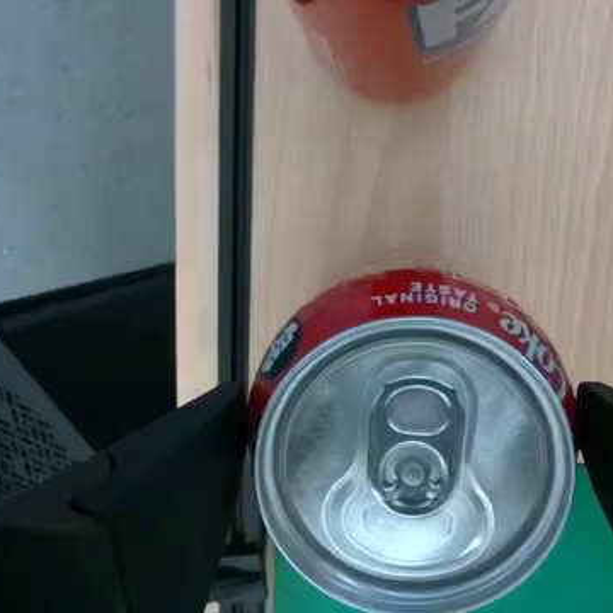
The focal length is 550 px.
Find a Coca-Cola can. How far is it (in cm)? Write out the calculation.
Position in the image: (412, 392)
Endpoints: (256, 440), (572, 440)
Apparent span = 572 - 256 = 316 px
Physical span ≈ 5.3 cm
Depth = focal length · physical span / apparent span = 550 · 5.3 / 316 = 9.2 cm
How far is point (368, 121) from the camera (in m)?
0.184
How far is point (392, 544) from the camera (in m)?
0.096
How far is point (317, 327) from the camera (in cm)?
9.5
